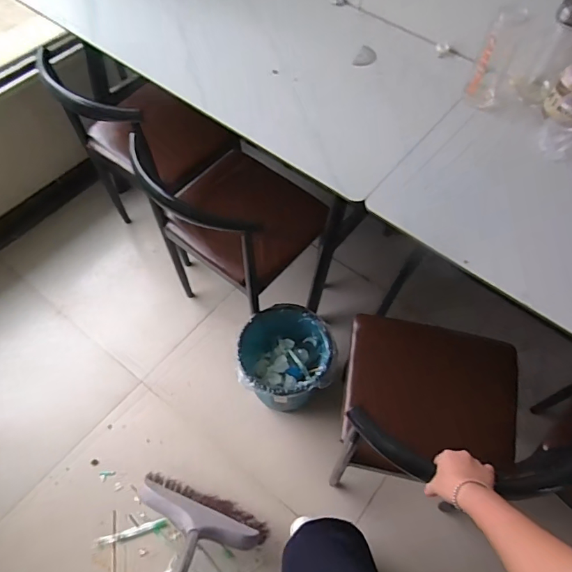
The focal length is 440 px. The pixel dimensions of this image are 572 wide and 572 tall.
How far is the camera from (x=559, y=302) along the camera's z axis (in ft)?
3.264

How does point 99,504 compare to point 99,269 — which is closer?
point 99,504

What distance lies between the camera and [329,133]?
3.270 feet

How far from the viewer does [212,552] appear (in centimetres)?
116.8

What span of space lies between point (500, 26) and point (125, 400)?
4.480 ft

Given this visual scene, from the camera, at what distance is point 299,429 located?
1.297 meters

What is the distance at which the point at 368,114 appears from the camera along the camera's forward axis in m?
1.020

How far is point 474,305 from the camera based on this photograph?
5.070ft

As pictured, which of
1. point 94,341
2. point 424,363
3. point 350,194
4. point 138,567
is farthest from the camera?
point 94,341

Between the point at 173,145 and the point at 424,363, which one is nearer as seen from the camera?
the point at 424,363

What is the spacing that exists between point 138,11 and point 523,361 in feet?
5.069

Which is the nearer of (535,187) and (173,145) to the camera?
(535,187)

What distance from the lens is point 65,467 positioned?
4.142 feet

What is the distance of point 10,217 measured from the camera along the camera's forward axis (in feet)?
5.380

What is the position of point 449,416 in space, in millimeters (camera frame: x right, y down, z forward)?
(373, 299, 984)

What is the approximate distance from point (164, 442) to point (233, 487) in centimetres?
24.1

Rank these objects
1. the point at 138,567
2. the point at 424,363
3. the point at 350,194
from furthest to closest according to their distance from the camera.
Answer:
1. the point at 138,567
2. the point at 424,363
3. the point at 350,194

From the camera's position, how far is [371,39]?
3.778 feet

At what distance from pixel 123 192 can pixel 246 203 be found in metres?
0.693

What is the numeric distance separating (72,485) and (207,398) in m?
0.428

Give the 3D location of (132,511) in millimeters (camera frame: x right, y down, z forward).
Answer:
(-420, 620, 1218)

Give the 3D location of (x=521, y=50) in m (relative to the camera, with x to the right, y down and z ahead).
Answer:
(0.533, -0.531, 0.998)

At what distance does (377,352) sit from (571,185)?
55.5cm
